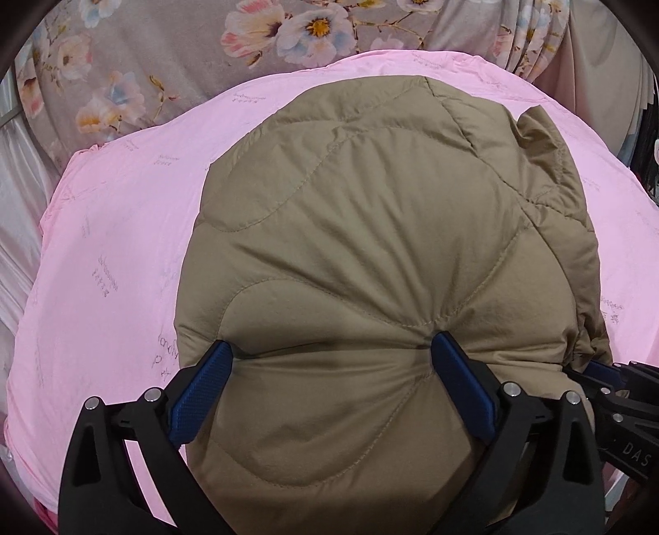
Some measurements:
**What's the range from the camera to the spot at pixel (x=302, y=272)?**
Roughly 10.7cm.

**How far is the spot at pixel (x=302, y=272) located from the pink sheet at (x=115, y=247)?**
Roughly 35.0cm.

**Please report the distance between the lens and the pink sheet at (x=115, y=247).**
Roughly 27.7cm.

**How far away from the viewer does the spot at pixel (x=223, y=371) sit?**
Roughly 9.5cm.

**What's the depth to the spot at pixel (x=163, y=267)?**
Roughly 23.5cm.

